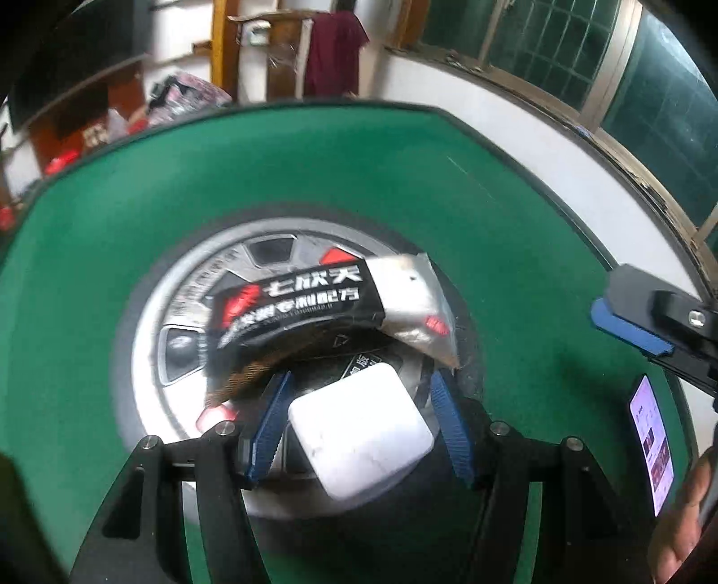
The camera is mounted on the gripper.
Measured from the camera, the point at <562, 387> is 154mm away.
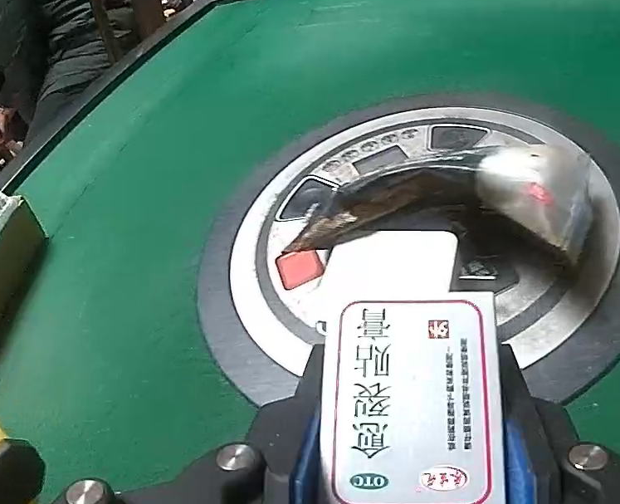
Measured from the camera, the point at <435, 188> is 199mm away.
